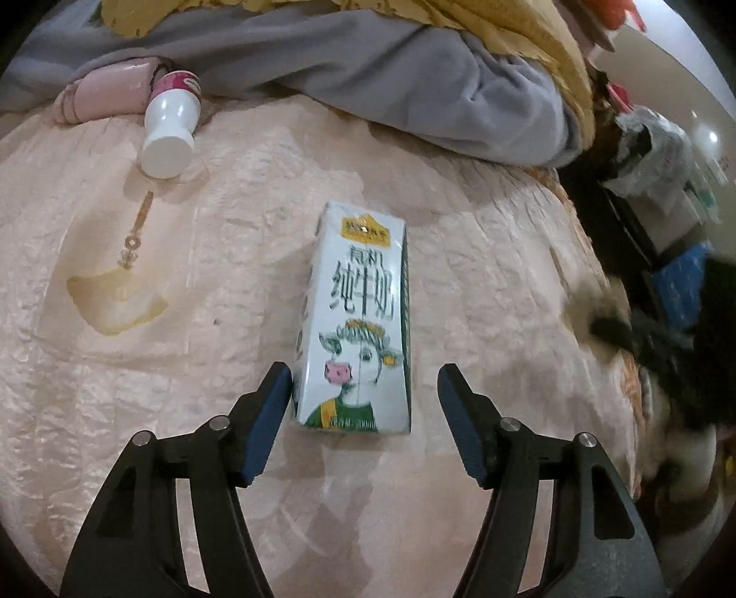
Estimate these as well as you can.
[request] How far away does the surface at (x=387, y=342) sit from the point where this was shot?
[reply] 0.120 metres.
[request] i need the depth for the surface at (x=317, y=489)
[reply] 0.114 metres.
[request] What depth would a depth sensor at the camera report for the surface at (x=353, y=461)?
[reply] 0.127 metres.
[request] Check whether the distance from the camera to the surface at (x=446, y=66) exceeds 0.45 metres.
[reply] No.
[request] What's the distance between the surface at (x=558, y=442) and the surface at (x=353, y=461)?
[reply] 0.098 metres.
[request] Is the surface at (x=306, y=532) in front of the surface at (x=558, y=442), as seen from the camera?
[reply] No.
